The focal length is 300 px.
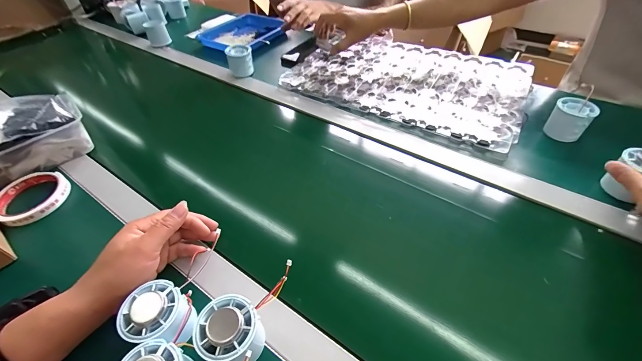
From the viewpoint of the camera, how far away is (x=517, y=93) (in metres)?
0.559

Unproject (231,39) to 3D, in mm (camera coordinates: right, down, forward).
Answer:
(-254, -401, 840)

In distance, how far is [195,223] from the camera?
34.1 cm

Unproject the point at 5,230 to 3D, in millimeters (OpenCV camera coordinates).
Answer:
(-440, 70, 413)

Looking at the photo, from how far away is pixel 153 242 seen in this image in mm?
299

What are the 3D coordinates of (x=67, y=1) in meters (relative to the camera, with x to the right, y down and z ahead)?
(-0.783, -0.555, 0.915)

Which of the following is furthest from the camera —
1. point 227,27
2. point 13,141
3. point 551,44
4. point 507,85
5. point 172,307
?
point 551,44

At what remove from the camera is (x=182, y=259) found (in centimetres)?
36.8

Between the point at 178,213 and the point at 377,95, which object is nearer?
the point at 178,213

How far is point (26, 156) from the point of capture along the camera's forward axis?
454mm

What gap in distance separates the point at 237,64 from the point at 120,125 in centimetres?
158.1

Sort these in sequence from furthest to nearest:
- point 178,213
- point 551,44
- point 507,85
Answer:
point 551,44 > point 507,85 > point 178,213

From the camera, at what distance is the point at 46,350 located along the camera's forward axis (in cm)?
25.9

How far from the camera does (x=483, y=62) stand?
25.14 inches

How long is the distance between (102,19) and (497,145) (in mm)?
1267

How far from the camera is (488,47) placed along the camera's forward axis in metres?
2.274

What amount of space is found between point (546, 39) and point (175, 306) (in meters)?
2.800

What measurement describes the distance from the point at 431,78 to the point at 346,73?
0.175 meters

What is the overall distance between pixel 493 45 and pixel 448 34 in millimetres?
1454

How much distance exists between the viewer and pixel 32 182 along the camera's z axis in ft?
1.485

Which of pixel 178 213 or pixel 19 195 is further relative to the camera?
pixel 19 195

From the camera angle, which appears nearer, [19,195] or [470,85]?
[19,195]

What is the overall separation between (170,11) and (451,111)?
3.060ft
